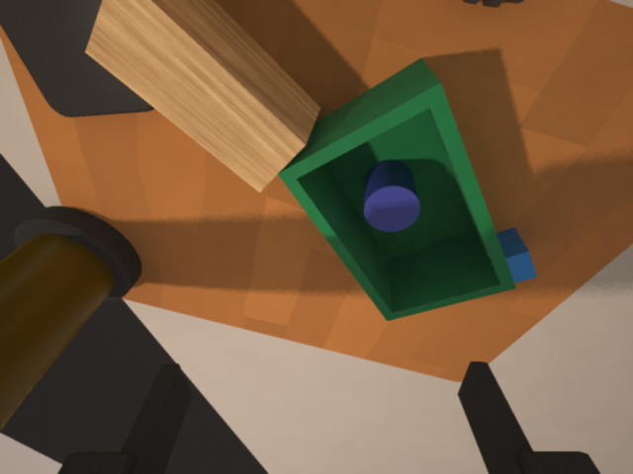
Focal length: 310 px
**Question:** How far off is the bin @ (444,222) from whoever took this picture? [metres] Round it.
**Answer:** 0.20 m

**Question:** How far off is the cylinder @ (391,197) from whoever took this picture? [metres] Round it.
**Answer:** 0.16 m

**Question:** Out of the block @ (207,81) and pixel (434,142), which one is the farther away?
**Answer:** pixel (434,142)

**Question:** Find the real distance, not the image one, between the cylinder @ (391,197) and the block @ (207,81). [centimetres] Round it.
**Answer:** 10 cm

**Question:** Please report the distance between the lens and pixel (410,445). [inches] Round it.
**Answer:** 17 in

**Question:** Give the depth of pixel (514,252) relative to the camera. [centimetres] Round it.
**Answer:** 18 cm

